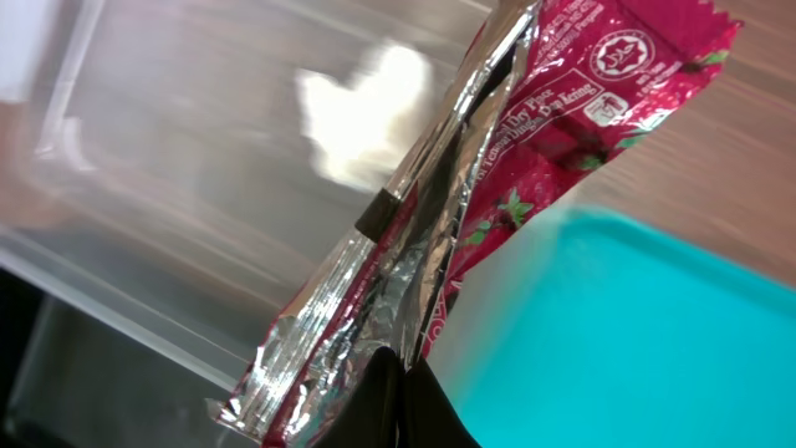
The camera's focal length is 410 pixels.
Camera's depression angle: 82 deg
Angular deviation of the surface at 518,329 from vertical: 88 deg
